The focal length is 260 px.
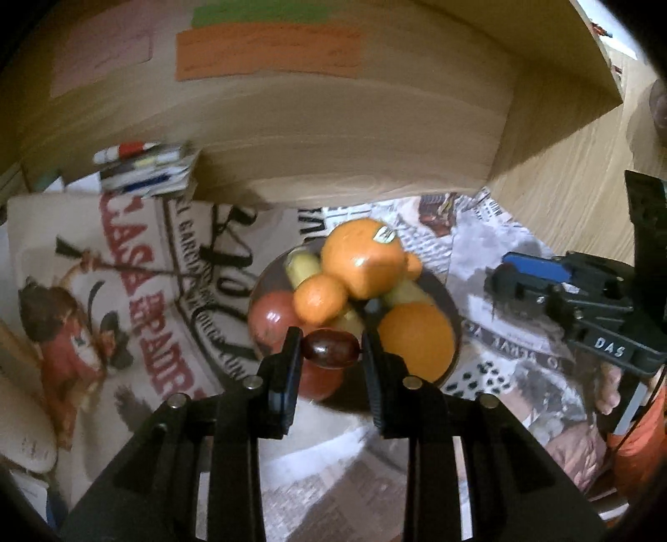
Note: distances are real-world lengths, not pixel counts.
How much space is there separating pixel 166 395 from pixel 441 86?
477mm

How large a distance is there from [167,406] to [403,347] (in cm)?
13.6

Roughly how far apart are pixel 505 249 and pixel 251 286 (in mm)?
400

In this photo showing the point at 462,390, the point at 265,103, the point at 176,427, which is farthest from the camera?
the point at 265,103

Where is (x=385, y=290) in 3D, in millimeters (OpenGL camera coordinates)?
(41, -18, -199)

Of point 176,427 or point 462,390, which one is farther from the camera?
point 462,390

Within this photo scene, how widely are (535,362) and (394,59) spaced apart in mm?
392

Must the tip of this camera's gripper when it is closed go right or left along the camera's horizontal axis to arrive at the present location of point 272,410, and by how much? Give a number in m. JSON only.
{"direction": "left", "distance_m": 0.019}

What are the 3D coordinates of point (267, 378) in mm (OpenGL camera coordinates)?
(-22, -37, -80)

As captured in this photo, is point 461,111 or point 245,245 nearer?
point 245,245

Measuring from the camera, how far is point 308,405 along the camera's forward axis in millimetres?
171

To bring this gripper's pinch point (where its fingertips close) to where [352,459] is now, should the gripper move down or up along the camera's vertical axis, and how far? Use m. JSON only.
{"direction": "down", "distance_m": 0.098}

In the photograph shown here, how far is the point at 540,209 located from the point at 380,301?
351 millimetres

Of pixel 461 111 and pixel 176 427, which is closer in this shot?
pixel 176 427

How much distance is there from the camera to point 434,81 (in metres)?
0.27

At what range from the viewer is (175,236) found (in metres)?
0.18

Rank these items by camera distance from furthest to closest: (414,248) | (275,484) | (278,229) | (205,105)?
(414,248), (278,229), (205,105), (275,484)

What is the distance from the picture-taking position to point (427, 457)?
1.74 inches

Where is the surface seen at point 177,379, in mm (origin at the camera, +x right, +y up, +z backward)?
(-125, -89, -164)

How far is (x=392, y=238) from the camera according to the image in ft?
0.61

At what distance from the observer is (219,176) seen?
0.27 m

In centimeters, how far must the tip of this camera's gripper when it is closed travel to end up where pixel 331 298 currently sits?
3.9

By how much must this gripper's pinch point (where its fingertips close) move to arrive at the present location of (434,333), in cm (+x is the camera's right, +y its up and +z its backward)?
(6.7, -0.9, -2.8)

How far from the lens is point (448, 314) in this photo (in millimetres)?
227

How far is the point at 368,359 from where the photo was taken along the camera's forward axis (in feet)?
0.32

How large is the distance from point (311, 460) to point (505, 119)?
0.56 meters

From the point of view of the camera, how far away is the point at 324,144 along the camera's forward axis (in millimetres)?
293
